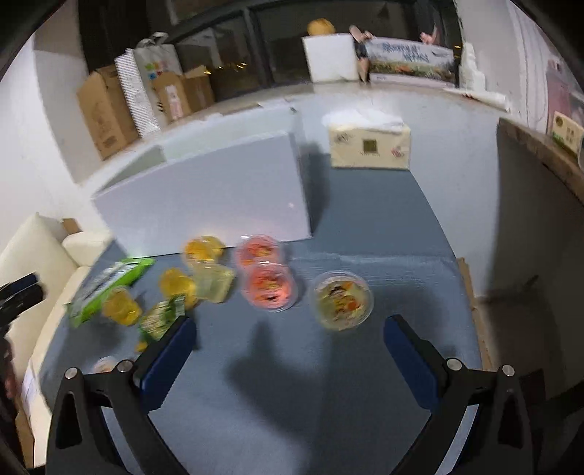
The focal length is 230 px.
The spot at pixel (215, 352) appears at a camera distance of 0.170m.
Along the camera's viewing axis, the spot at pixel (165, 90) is 0.590m out.
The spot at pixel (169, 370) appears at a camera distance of 0.073m.
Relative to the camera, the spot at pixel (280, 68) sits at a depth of 0.699m.
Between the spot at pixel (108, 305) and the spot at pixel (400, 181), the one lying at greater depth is the spot at pixel (400, 181).
